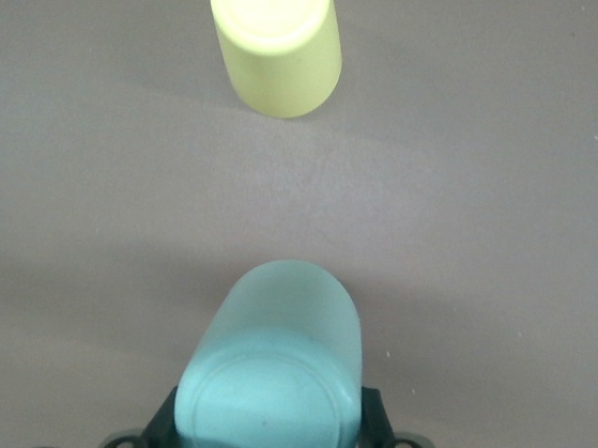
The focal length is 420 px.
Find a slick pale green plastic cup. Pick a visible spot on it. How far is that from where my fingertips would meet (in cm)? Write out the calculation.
Where the fingertips would meet: pixel (279, 408), depth ≈ 16.4 cm
Slick pale green plastic cup: pixel (269, 395), depth ≈ 11.6 cm
Ahead = object depth - fingertip depth = 11.6 - 16.4 = -4.8 cm
Right of the fingertips ≈ 0.0 cm
Down from the fingertips ≈ -2.1 cm
Total distance = √(ahead² + right² + down²) = √((-4.8)² + 0.0² + (-2.1)²) = 5.2 cm
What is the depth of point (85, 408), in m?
0.29
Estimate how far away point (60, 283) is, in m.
0.28
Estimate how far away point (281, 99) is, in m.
0.25
